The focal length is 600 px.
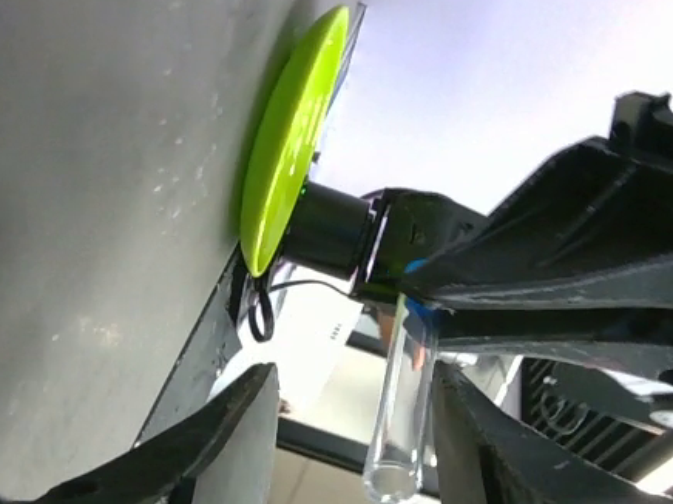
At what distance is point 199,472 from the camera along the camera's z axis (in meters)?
0.078

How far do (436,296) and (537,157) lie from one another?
1.997 ft

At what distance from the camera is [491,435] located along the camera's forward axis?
3.63 inches

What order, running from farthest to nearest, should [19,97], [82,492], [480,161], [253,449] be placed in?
[480,161] → [253,449] → [19,97] → [82,492]

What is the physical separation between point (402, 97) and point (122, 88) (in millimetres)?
621

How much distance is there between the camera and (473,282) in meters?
0.169

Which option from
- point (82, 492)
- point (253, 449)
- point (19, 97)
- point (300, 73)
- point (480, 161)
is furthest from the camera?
point (480, 161)

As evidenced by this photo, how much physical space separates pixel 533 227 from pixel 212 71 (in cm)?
11.0

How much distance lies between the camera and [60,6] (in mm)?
96

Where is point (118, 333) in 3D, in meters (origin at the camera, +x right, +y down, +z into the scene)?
(-0.066, 0.025, 0.183)

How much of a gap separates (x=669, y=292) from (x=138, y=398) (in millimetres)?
193

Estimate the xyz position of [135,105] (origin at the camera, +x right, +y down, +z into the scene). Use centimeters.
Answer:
(-4.5, -3.2, 13.8)

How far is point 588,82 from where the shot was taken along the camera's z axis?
66.3cm

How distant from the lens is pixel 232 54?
0.675 ft

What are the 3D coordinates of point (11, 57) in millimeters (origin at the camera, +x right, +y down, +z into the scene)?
(-46, -27, 87)

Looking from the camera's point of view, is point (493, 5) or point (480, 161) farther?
point (480, 161)

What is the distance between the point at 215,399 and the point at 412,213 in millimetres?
322

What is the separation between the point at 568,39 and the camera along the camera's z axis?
64.2 centimetres

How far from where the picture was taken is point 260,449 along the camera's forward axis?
0.389 ft

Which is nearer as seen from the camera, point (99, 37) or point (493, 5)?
point (99, 37)

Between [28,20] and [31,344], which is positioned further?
[31,344]

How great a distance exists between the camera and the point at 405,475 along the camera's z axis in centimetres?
13.4

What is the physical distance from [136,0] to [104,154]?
31 millimetres
